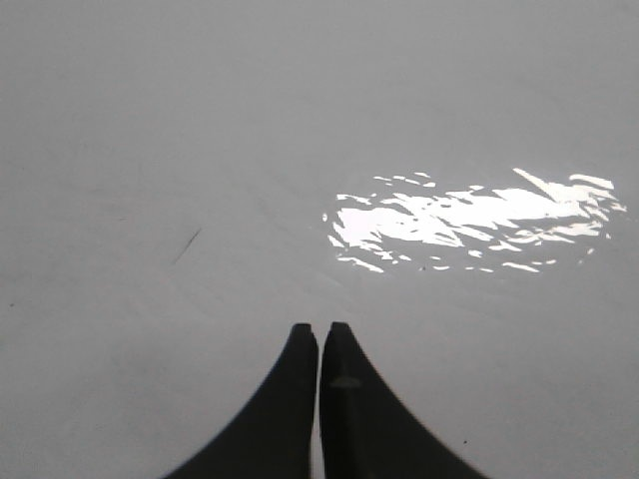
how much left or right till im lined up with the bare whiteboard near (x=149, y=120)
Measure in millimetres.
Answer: 73 to the left
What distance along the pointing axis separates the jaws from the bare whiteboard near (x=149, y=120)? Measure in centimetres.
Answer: 12
